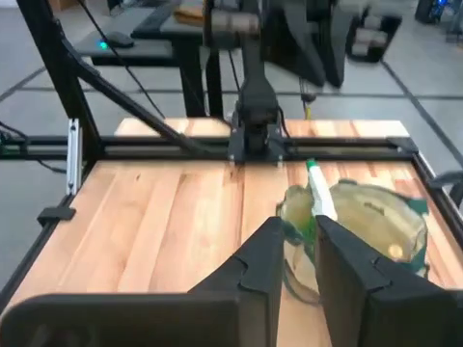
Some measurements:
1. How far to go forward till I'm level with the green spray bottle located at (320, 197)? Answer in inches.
around 11.0 inches
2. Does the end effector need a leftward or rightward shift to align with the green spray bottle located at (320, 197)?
right
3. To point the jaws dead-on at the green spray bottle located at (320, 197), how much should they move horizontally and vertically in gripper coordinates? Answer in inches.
2.2 inches to the right, 4.6 inches down
